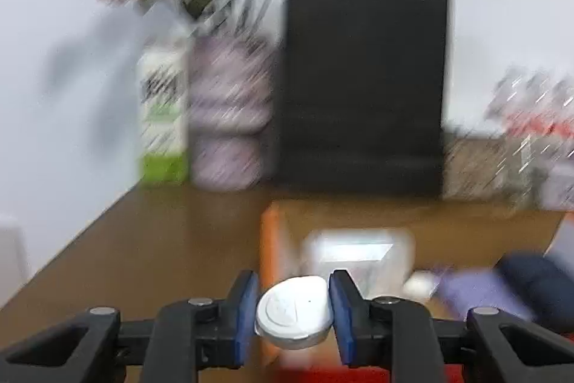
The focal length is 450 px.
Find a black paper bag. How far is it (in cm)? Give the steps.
Position in the image: (362, 92)
Opposite edges: (279, 84), (442, 91)
Size in pixels = sqrt((442 - 279)^2 + (91 - 84)^2) = 163 px
Physical size: about 25.0 cm
Distance = focal length * physical size / size in pixels = 450 * 25.0 / 163 = 69.0 cm
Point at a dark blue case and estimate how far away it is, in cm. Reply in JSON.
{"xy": [553, 292], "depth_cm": 33.9}
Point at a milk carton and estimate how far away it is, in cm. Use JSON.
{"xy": [163, 122], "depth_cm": 70.3}
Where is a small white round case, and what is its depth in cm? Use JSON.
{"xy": [294, 313], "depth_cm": 13.3}
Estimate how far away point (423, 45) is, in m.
0.65
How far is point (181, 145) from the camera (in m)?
0.72
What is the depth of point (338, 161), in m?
0.69
